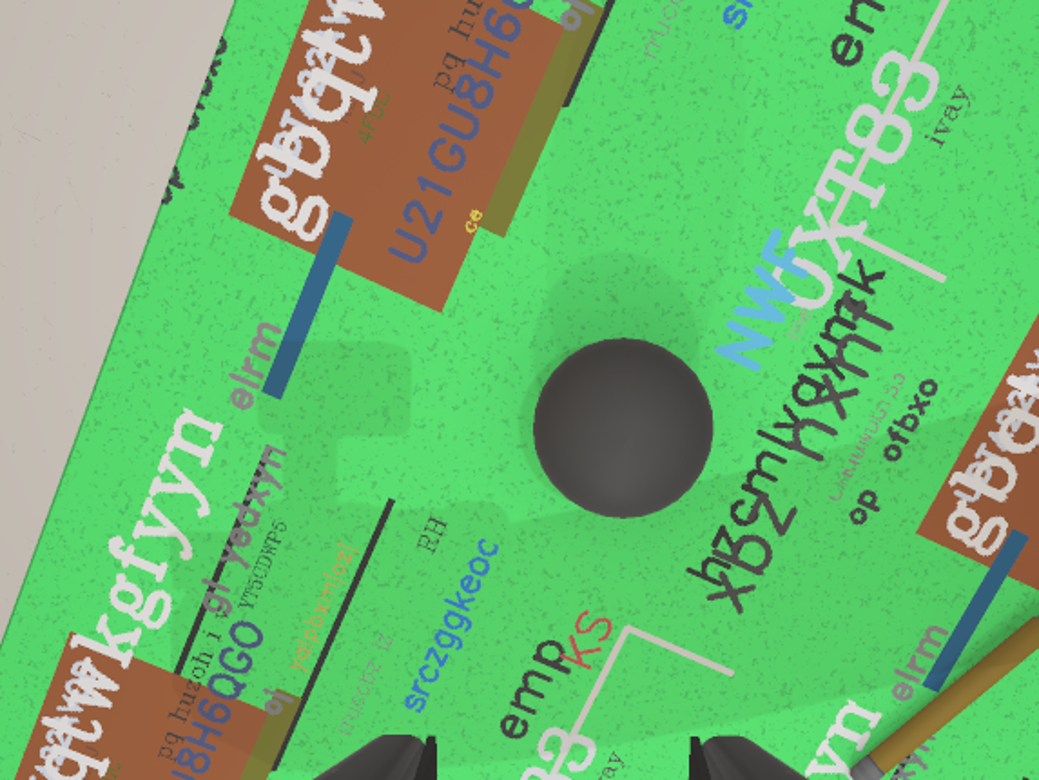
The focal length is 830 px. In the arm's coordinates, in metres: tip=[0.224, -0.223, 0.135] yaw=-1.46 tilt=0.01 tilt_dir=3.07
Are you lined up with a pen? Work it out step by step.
Pen: at (960, 695)
Where the gripper would land: (567, 447)
Offset right in the picture ≈ 0.170 m
Offset up in the picture ≈ -0.117 m
Picture right, in the arm's axes = (cos(yaw), sin(yaw)) = (cos(-1.46), sin(-1.46)) = (0.111, -0.994)
Picture up, in the arm's axes = (-sin(yaw), cos(yaw)) = (0.994, 0.111)
Move = offset right × picture right + offset up × picture up = 0.170 × (0.111, -0.994) + (-0.117) × (0.994, 0.111) = (-0.097, -0.182) m
New position = tip + move = (0.224, -0.223) + (-0.097, -0.182) = (0.127, -0.405) m
Distance to move = √((-0.097)² + (-0.182)²) = 0.206 m
Lined up (within 0.02 m)? 0.206 ≥ 0.02, so no
